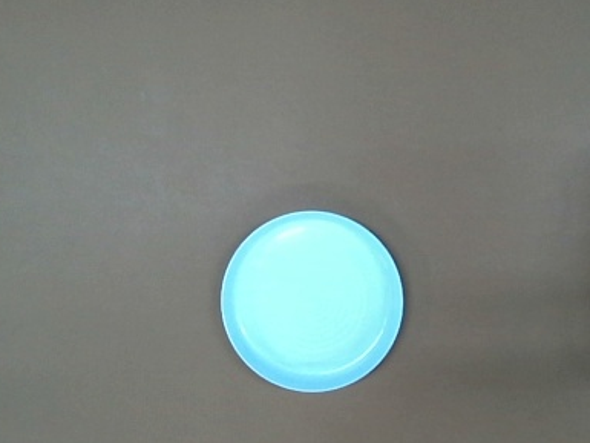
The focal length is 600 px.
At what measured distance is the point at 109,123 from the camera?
640 millimetres

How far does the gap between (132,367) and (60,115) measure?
0.272 m

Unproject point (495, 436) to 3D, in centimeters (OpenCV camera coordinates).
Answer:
(21.2, 22.6, 59.5)

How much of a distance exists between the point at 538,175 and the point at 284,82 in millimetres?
277

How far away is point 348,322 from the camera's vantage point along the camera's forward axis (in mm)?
609

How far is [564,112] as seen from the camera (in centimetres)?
58.9

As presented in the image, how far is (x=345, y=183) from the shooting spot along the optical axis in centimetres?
61.4

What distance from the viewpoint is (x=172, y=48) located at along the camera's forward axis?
633 mm

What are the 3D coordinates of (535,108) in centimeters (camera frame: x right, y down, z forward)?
(24.5, -11.5, 59.2)

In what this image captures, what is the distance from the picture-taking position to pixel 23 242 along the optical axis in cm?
65.0

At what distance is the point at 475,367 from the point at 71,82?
513 millimetres

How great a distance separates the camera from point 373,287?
1.989 feet

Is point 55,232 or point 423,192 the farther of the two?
point 55,232

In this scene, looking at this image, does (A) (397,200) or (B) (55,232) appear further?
(B) (55,232)

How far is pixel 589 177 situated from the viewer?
0.586 m

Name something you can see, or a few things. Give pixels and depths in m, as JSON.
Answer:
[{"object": "blue dish", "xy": [311, 301], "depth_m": 0.614}]

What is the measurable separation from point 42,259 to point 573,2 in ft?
1.993
